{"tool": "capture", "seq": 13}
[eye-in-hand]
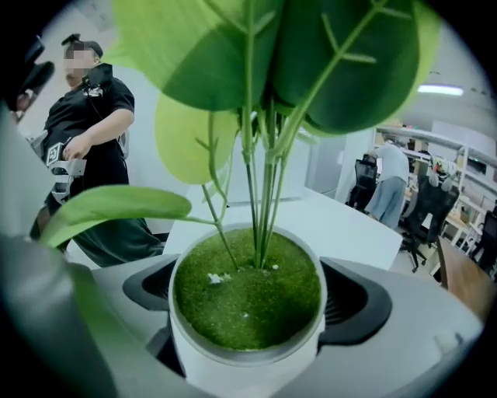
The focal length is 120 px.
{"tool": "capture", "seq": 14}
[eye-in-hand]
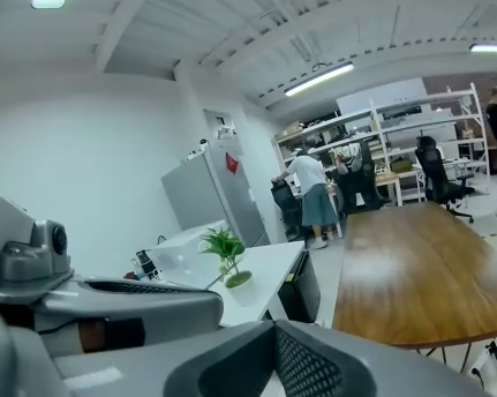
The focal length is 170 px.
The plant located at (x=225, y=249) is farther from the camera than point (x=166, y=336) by 17.6 inches.
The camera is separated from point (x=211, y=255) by 32.4 inches.
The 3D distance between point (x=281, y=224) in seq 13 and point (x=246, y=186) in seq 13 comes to 6.0 inches.
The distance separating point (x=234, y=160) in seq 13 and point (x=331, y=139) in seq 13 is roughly 27.4 inches.
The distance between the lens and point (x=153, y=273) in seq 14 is 44.1 inches.
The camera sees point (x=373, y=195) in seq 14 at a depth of 68.3 inches.
